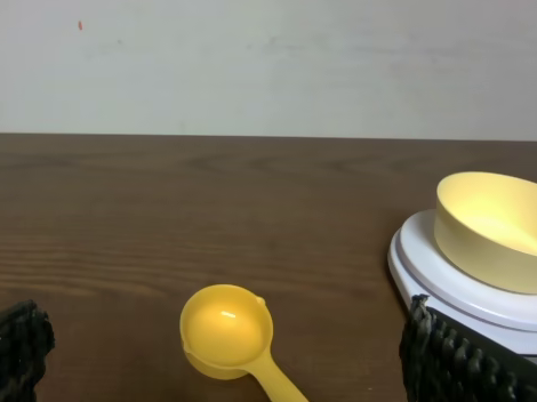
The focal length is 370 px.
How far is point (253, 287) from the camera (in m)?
0.326
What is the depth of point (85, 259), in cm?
35.1
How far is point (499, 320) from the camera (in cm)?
26.3
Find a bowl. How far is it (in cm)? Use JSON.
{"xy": [512, 225], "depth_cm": 32.8}
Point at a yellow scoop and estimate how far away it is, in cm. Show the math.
Location: (227, 328)
Opposite edges: (198, 368), (272, 337)
Size in pixels = √((272 - 198)² + (368 - 337)²) = 80 px
Physical size ≈ 5.5 cm
Distance = focal length × physical size / size in pixels = 370 × 5.5 / 80 = 25.4 cm
